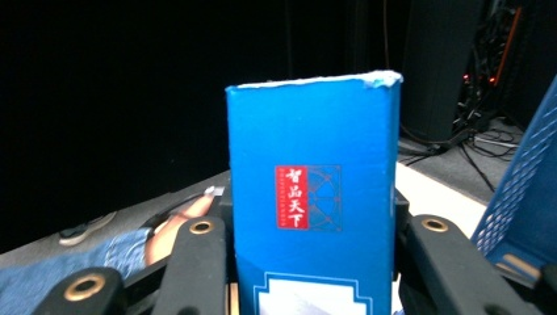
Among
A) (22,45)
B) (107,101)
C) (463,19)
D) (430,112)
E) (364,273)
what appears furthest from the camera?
(430,112)

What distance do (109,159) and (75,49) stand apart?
39.9cm

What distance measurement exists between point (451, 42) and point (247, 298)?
63.07 inches

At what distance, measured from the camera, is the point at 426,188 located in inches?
20.47

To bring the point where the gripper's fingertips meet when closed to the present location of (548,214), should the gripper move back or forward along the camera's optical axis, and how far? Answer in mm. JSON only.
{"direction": "forward", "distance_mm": 224}

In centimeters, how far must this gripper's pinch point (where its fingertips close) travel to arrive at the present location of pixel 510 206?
34.5

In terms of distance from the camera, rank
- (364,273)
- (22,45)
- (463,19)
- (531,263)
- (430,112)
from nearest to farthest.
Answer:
(364,273), (531,263), (22,45), (463,19), (430,112)

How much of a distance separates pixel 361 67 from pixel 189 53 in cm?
87.5

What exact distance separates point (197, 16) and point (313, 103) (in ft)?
3.934

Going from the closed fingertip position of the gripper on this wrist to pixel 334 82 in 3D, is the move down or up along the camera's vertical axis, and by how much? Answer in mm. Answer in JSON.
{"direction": "up", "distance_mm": 23}

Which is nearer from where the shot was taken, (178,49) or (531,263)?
(531,263)

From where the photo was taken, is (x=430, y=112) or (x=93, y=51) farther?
(x=430, y=112)

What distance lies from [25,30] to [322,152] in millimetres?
1120

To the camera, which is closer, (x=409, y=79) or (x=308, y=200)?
(x=308, y=200)

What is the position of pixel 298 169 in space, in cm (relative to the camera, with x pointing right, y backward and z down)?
(0.5, -6.6, 0.3)

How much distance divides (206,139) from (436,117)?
3.920ft

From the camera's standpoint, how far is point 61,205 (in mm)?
1045

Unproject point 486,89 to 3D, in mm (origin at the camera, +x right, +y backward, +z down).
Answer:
(1198, -1627, -387)

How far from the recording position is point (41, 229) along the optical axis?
103.5 centimetres

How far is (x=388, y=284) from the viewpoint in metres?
0.064

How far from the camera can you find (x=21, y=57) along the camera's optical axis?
838 mm

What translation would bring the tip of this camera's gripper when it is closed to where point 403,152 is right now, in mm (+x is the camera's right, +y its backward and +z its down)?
(703, -1499, -31)

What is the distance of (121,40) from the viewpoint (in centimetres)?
97.3

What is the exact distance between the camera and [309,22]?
1363mm

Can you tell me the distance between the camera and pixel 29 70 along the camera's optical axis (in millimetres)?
858

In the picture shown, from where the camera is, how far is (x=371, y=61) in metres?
1.496

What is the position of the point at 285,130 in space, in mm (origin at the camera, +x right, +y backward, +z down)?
(2, -65, -6)
